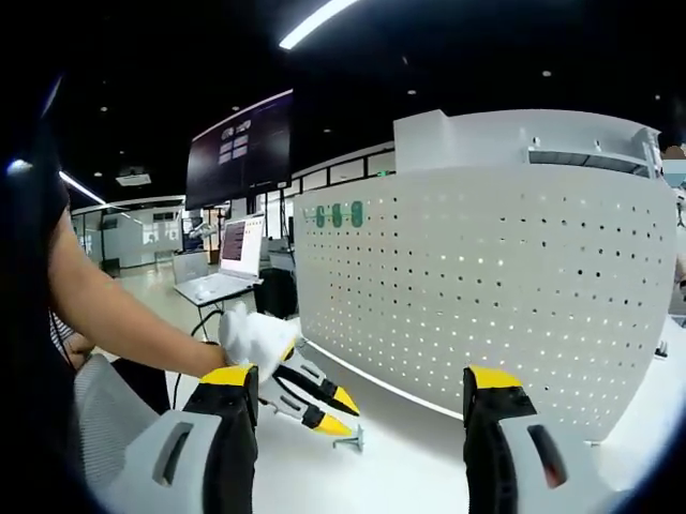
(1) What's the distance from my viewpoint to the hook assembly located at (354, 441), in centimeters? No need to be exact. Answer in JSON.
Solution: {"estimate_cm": 25}
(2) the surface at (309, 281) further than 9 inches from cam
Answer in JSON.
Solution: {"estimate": true}
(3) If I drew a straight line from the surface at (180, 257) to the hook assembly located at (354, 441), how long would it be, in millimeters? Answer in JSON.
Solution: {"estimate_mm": 4256}
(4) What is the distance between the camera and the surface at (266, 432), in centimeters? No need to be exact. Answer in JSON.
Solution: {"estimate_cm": 26}
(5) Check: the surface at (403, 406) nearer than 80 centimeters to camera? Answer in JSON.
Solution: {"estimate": true}
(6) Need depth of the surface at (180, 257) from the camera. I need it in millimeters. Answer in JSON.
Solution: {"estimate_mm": 3138}
